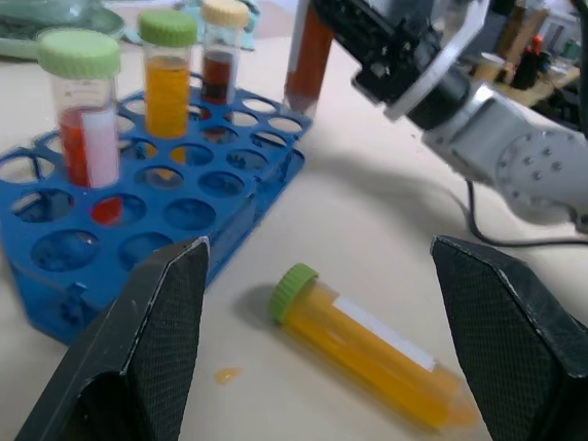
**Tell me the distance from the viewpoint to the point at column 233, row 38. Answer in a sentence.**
It's roughly 28.8 centimetres from the lens.

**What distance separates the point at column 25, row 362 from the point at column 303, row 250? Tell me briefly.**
About 16.3 centimetres apart.

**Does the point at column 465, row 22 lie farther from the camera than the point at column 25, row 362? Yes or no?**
Yes

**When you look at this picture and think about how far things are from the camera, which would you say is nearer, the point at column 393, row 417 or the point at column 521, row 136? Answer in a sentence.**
The point at column 393, row 417 is closer.

